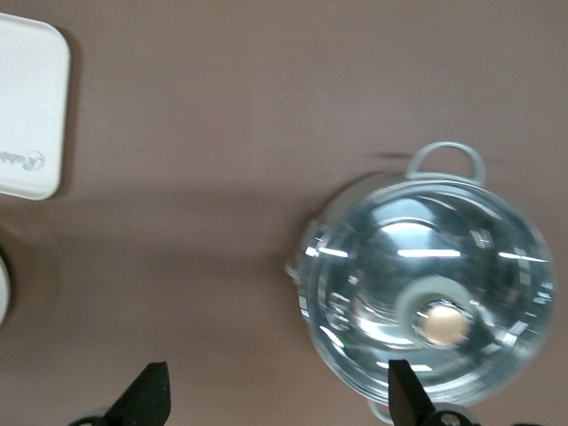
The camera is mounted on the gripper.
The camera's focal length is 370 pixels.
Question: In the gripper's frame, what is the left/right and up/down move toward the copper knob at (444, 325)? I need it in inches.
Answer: 5.2in right / 1.5in down.

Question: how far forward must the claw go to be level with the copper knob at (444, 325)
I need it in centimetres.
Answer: 14.8cm.

